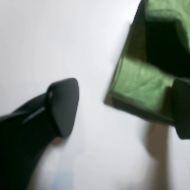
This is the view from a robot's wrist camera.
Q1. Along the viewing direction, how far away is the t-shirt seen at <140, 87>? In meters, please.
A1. 0.111 meters.

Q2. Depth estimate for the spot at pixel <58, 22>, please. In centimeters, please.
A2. 12.2 centimeters.

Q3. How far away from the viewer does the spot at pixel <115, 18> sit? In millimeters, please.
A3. 118 millimeters.

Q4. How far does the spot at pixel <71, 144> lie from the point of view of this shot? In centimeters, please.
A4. 12.0 centimeters.

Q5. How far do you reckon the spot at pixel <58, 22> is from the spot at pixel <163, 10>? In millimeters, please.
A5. 80 millimeters.

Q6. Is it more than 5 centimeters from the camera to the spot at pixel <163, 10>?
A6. Yes.

